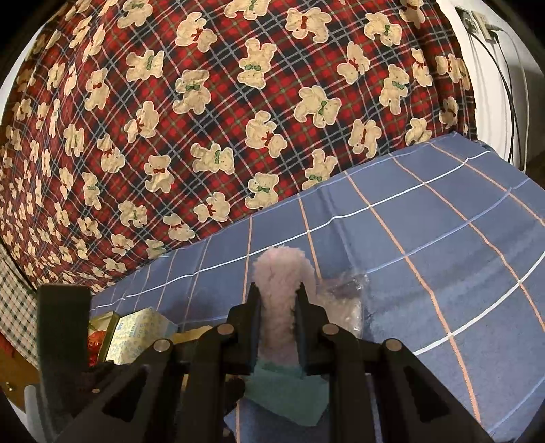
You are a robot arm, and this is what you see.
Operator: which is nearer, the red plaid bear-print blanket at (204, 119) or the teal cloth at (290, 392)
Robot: The teal cloth.
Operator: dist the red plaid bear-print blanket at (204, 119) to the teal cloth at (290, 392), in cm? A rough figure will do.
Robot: Roughly 34 centimetres.
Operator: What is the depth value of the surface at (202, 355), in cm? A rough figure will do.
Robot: Roughly 6 centimetres.
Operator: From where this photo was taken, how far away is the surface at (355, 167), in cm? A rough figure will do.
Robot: Roughly 32 centimetres.
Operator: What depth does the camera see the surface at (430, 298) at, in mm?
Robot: Roughly 128 millimetres.
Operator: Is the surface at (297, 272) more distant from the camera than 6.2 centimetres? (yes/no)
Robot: Yes.
